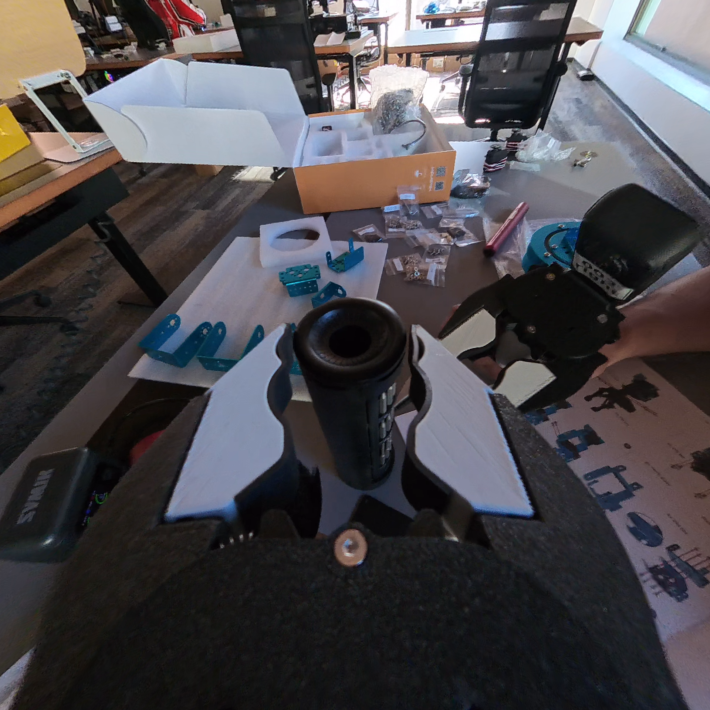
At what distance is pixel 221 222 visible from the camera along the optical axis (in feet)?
7.032

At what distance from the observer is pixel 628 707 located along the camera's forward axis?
36 mm

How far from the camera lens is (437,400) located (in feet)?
0.293

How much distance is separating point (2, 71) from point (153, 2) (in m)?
3.909

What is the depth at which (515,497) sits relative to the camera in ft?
0.209

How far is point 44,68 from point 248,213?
2.632 feet

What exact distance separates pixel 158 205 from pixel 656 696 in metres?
3.096

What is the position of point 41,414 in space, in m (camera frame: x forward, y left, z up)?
(1.224, 1.286, -0.245)

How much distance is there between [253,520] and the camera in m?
0.066

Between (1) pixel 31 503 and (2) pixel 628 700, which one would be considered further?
(1) pixel 31 503

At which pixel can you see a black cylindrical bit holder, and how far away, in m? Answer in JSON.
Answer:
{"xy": [345, 415], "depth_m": 0.148}

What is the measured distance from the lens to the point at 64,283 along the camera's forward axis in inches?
70.64

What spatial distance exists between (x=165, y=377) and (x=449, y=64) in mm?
6388

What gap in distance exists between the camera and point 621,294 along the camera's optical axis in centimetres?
18.1

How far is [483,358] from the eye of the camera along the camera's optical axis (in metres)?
0.263

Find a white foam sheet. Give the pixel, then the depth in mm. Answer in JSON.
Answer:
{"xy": [230, 299], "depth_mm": 438}

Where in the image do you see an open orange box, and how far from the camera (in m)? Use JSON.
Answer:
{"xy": [376, 180], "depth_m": 0.545}

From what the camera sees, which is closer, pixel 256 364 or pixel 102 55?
pixel 256 364

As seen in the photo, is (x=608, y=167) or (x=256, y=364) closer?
(x=256, y=364)

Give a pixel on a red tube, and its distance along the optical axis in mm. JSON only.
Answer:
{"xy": [507, 228], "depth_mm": 481}

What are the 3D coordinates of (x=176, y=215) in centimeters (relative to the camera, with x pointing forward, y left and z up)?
(226.0, 135.1, 105.9)
